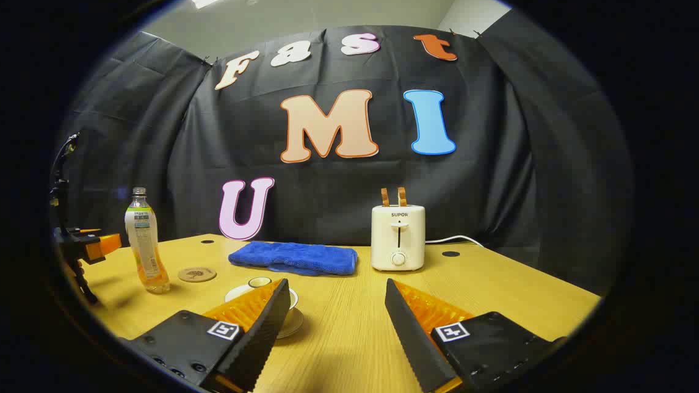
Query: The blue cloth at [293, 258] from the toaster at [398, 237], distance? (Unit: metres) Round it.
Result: approx. 0.27 m
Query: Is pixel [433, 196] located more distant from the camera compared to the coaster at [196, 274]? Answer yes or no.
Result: yes
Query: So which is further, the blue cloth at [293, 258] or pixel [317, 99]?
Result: pixel [317, 99]
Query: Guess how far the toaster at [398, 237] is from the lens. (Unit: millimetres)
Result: approx. 438 mm
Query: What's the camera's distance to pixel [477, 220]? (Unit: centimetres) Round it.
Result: approx. 65 cm
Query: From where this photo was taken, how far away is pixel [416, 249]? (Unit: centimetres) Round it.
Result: approx. 43 cm
